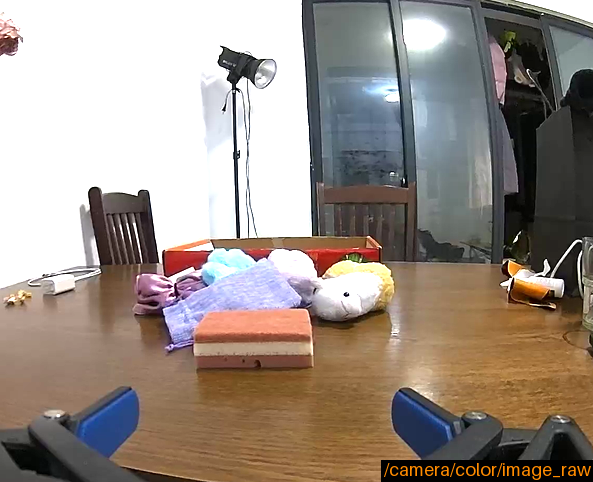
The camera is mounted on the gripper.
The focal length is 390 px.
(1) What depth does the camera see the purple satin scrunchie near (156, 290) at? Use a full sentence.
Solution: The depth of the purple satin scrunchie near (156, 290) is 45.7 cm.
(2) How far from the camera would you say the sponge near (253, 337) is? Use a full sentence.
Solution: The sponge near (253, 337) lies at roughly 30.2 cm from the camera.
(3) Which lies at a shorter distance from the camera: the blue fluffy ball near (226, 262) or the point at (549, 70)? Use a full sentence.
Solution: Of the point at (549, 70) and the blue fluffy ball near (226, 262), the one nearer the lens is the blue fluffy ball near (226, 262).
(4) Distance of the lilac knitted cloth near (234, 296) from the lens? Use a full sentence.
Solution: The lilac knitted cloth near (234, 296) lies at roughly 40.0 cm from the camera.
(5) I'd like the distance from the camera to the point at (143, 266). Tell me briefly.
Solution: The camera depth at the point at (143, 266) is 92.7 cm.
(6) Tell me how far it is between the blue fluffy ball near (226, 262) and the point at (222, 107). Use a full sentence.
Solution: The blue fluffy ball near (226, 262) and the point at (222, 107) sit about 192.7 cm from each other.
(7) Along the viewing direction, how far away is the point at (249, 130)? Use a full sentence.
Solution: From the viewpoint of this photo, the point at (249, 130) is 221.2 cm away.
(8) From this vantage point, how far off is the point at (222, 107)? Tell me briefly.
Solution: The point at (222, 107) sits 219.3 cm from the camera.
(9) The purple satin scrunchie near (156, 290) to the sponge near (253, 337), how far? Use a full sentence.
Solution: The real-world distance between the purple satin scrunchie near (156, 290) and the sponge near (253, 337) is approximately 20.9 cm.
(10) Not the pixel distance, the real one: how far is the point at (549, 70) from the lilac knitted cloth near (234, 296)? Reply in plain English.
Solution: Straight-line distance, the point at (549, 70) to the lilac knitted cloth near (234, 296): 307.4 cm.
